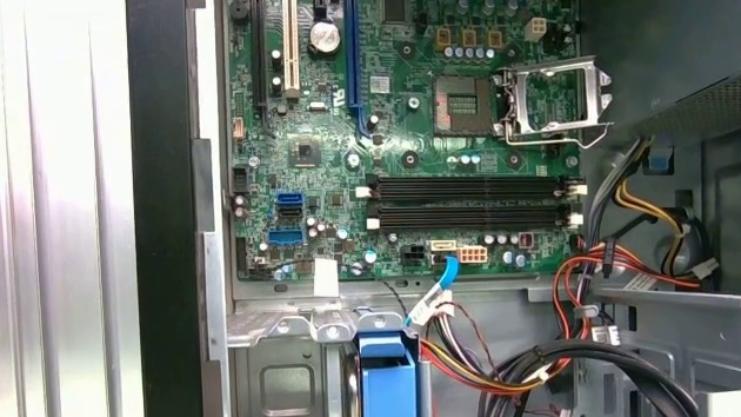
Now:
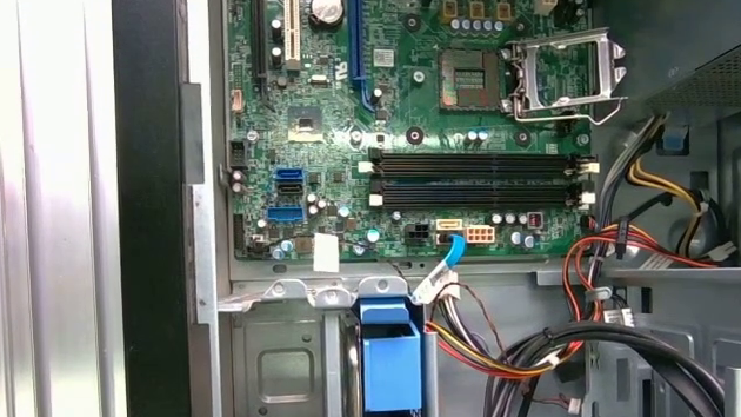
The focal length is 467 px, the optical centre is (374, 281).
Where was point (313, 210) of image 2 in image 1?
[312, 233]
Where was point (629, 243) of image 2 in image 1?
[615, 263]
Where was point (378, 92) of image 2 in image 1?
[374, 118]
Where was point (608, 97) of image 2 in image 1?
[595, 122]
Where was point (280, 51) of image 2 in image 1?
[280, 80]
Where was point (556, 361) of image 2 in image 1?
[546, 376]
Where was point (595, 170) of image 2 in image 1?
[583, 192]
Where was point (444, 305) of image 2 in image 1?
[438, 322]
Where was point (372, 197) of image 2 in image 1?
[369, 221]
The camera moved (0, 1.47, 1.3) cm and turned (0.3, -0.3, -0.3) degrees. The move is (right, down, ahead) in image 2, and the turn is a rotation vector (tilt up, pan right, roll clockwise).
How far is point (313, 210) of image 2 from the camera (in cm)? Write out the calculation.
Same point in image 1: (312, 233)
Lens distortion: small
With the camera's turn undone = (312, 233) rotated by (-0.3, 0.3, 0.3) degrees = (315, 235)
Disparity in y = 235 - 210 = 25 px
Pixels from centre = 235 - 281 = -46 px
Depth = (focal length * move down - pixels from centre * move ahead) / disparity = (467 * 1.47 - (-46) * 1.3) / 25 = (686.49 - (-59.8)) / 25 = 746.29 / 25 = 29.9 cm
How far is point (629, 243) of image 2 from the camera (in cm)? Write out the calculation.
Same point in image 1: (615, 263)
Lens distortion: small
With the camera's turn undone = (615, 263) rotated by (-0.3, 0.3, 0.3) degrees = (618, 267)
Disparity in y = 267 - 243 = 24 px
Pixels from centre = 267 - 281 = -14 px
Depth = (focal length * move down - pixels from centre * move ahead) / disparity = (467 * 1.47 - (-14) * 1.3) / 24 = (686.49 - (-18.2)) / 24 = 704.69 / 24 = 29.4 cm
